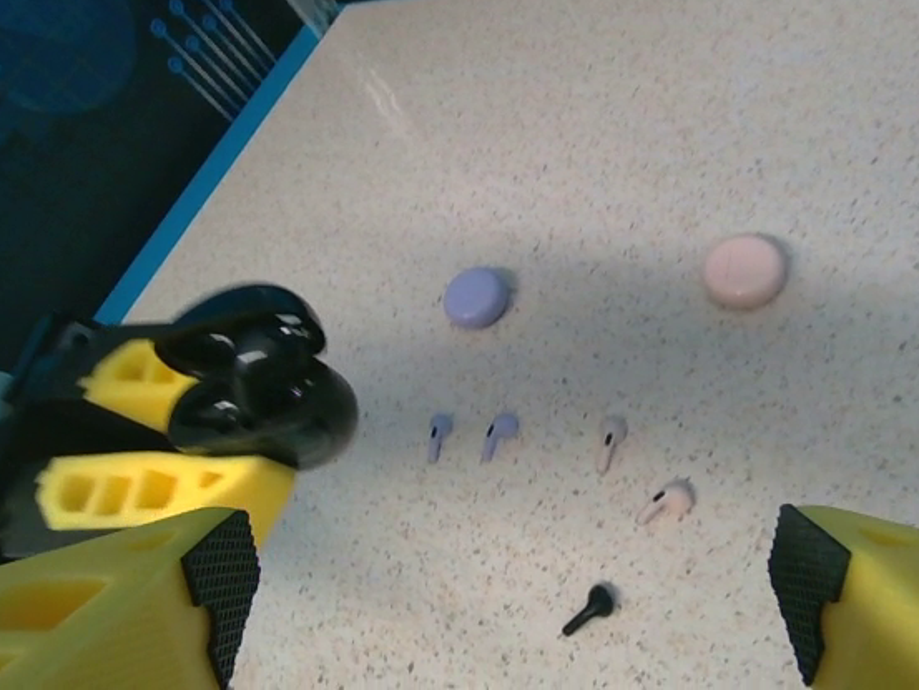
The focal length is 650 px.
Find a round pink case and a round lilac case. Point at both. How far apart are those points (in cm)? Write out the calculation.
Round pink case: at (745, 268), depth ≈ 39.6 cm
Round lilac case: at (479, 296), depth ≈ 47.5 cm
Offset across the image ≈ 16.6 cm
Depth offset = 47.5 − 39.6 = 7.9 cm
Total distance = √(offset across the image² + depth offset²) = √(16.6² + 7.9²) = 18.4 cm
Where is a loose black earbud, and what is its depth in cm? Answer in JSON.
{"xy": [592, 609], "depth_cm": 34.0}
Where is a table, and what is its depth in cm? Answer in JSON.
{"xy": [899, 142], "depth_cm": 41.9}
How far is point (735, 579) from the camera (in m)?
0.327
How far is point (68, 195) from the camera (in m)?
0.714
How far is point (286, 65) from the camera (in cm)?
88.1
